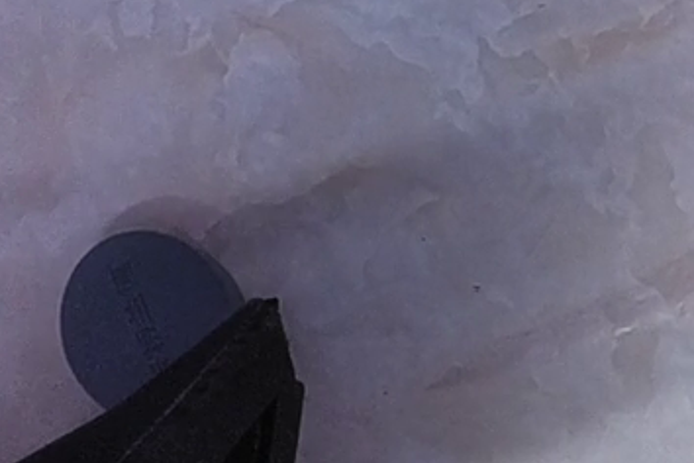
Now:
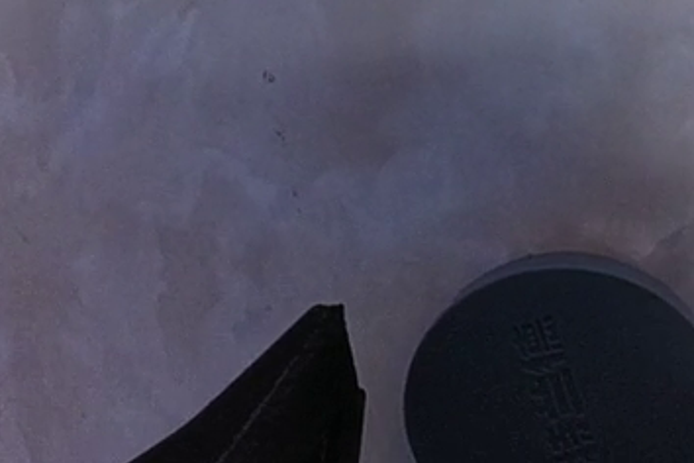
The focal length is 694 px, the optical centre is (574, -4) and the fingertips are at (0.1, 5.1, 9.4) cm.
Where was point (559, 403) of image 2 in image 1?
[139, 316]
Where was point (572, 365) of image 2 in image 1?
[145, 293]
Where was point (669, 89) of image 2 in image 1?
[204, 139]
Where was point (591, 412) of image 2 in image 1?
[157, 321]
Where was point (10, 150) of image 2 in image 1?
out of view
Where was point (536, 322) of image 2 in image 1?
[122, 266]
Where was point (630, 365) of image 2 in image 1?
[174, 286]
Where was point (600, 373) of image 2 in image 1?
[159, 294]
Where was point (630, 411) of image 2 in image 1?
[178, 316]
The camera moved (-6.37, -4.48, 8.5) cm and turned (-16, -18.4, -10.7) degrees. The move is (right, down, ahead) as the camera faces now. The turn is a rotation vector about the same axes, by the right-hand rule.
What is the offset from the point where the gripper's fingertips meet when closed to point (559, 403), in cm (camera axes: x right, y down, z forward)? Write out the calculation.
Match in image 1: (139, 316)
Lens distortion: large, but it mostly cancels out here
Without the rotation = (139, 316) rotated by (16, 18.4, 10.7) degrees = (398, 27)
Shift in y = 27 − 403 = -376 px
Pixels from centre = 27 − (-4) = 31 px
Depth = (focal length × move down − pixels from centre × move ahead) / shift = (694 × (-4.48) − 31 × 8.5) / (-376) = (-3109.12 − 263.5) / (-376) = -3372.62 / (-376) = 9.0 cm
Right of the camera ≈ -0.2 cm
Down from the camera ≈ 5.9 cm
From the fingertips = (right, down, depth) − fingertips = (-0.2, 5.9, 9.0) − (0.1, 5.1, 9.4) = (-0.3, 0.8, -0.4) cm
Between the fingers? yes
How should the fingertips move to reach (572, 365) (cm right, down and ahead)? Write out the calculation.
Match in image 1: (145, 293)
Lens distortion: large, but it mostly cancels out here
Without the rotation = (145, 293) rotated by (16, 18.4, 10.7) degrees = (403, 11)
Shift in y = 11 − 365 = -354 px
Pixels from centre = 11 − (-4) = 15 px
Depth = (focal length × move down − pixels from centre × move ahead) / shift = (694 × (-4.48) − 15 × 8.5) / (-354) = (-3109.12 − 127.5) / (-354) = -3236.62 / (-354) = 9.1 cm
Right of the camera ≈ 0.0 cm
Down from the camera ≈ 5.4 cm
From the fingertips = (right, down, depth) − fingertips = (0.0, 5.4, 9.1) − (0.1, 5.1, 9.4) = (-0.1, 0.3, -0.3) cm
Between the fingers? yes
